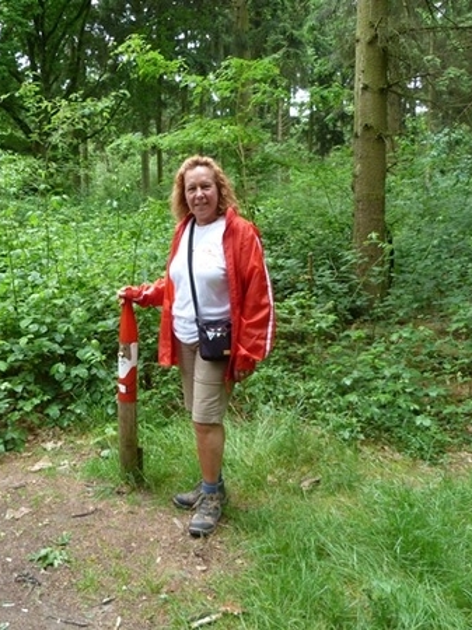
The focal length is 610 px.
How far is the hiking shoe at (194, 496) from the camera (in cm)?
302.5
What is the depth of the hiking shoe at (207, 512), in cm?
283.7
